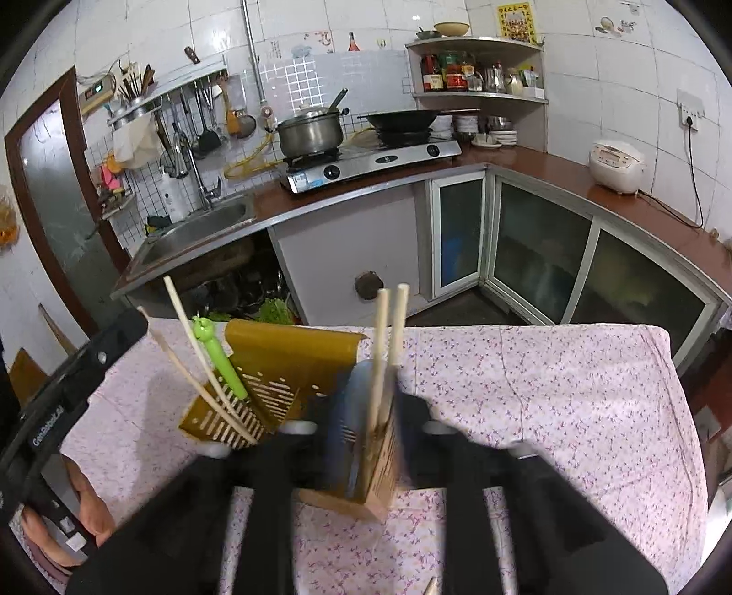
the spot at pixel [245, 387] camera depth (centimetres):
24.0
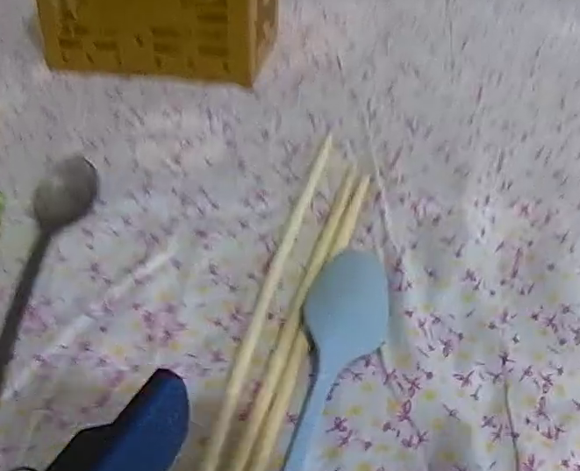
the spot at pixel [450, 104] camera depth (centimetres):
30.6
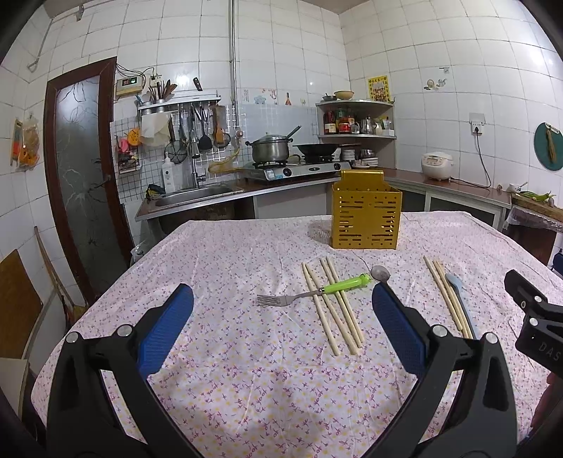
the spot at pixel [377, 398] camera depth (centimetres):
14.9
